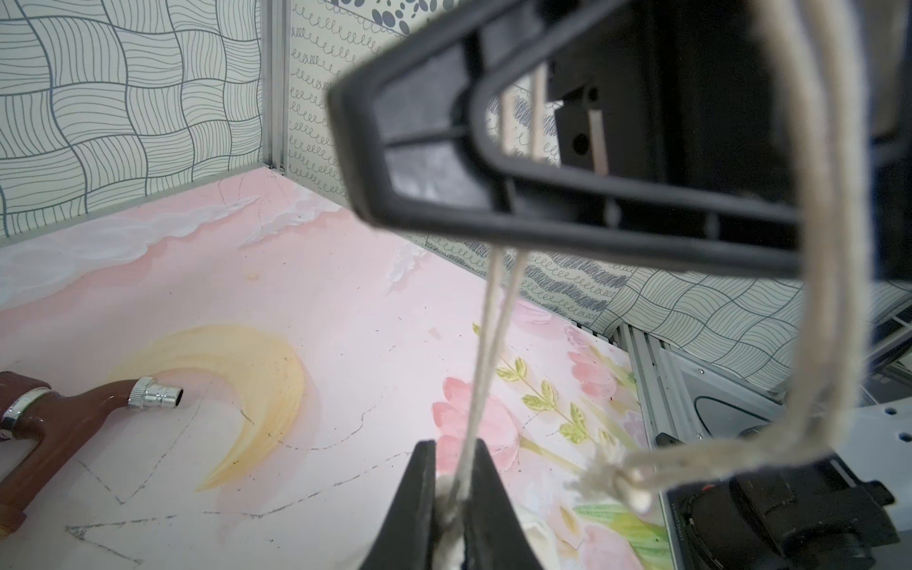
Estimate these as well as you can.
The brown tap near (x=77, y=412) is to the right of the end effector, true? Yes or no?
No.
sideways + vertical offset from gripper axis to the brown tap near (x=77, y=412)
Move 25.9 centimeters to the left and 9.0 centimeters down.
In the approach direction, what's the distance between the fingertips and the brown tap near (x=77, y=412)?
The brown tap near (x=77, y=412): 9.6 centimeters.
